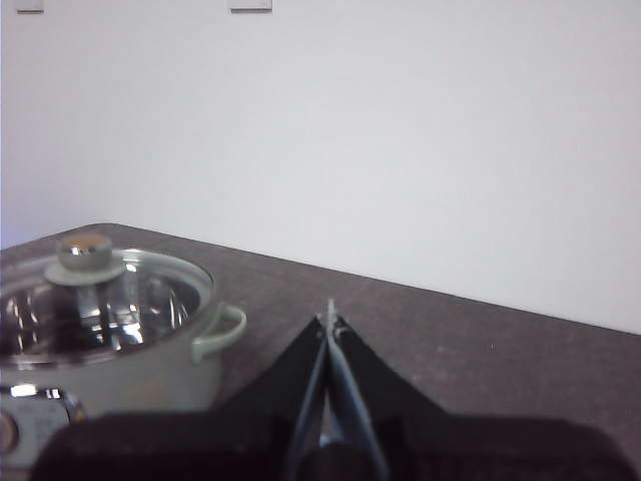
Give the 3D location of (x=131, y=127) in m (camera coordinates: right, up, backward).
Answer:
(-0.415, 0.235, -0.957)

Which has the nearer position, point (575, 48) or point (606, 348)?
point (575, 48)

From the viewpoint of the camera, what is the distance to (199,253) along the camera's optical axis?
931 mm

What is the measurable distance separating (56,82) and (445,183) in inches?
33.90

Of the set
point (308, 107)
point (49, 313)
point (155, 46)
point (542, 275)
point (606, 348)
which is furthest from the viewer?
point (155, 46)

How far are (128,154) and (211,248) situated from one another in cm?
27.4

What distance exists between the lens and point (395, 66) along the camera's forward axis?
720 mm

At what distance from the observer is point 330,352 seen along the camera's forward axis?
0.368ft

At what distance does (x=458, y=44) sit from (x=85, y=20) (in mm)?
741

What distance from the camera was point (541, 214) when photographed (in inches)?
27.59

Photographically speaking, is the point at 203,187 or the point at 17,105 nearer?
the point at 203,187

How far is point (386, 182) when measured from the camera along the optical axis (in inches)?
30.91

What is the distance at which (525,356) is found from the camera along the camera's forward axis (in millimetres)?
627

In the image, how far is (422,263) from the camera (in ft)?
2.648

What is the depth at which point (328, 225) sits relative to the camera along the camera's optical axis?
33.80 inches

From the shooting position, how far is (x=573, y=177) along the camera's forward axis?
2.187 feet

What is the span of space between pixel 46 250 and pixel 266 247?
1.430ft

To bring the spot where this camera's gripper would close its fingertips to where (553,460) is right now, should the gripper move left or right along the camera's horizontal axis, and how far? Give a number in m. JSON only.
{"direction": "right", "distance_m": 0.026}

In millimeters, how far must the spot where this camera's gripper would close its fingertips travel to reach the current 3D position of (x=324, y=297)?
643

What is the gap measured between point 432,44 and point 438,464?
28.66 inches

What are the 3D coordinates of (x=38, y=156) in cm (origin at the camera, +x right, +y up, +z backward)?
(-69.1, 19.6, -108.0)

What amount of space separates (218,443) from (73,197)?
3.929 feet

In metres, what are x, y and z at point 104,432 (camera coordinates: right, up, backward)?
(-0.027, -0.023, -0.054)

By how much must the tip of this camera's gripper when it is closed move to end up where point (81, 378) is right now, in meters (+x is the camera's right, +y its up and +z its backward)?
(-0.188, -0.080, -0.212)

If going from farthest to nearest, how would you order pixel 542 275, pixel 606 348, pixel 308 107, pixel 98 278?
pixel 308 107, pixel 542 275, pixel 606 348, pixel 98 278

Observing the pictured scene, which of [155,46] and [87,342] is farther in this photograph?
[155,46]

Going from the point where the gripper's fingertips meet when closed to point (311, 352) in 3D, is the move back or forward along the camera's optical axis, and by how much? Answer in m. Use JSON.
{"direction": "back", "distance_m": 0.031}
